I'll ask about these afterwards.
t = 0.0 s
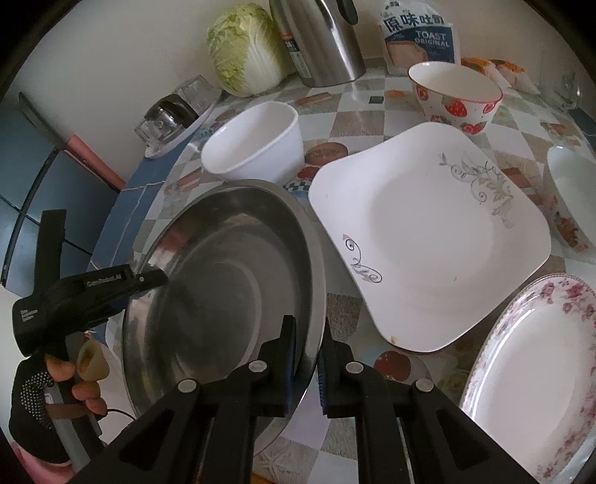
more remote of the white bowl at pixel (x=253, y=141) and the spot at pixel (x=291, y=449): the white bowl at pixel (x=253, y=141)
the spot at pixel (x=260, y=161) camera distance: 7.4 inches
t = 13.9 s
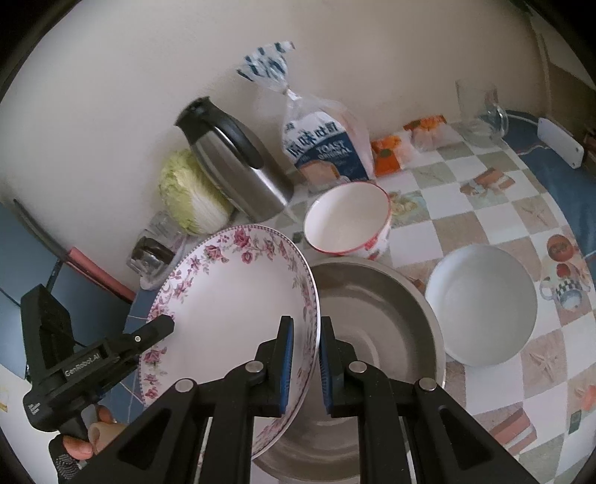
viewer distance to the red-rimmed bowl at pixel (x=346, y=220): 12.5 inches
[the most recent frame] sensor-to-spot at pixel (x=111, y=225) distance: 29.4 inches
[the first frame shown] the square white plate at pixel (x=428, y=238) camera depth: 6.2 inches
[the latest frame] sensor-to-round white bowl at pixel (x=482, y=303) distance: 6.7 inches
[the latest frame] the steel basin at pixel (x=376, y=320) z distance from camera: 8.1 inches
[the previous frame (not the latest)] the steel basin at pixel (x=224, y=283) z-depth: 7.4 inches
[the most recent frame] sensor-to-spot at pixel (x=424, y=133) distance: 12.5 inches
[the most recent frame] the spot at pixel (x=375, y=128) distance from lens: 16.3 inches
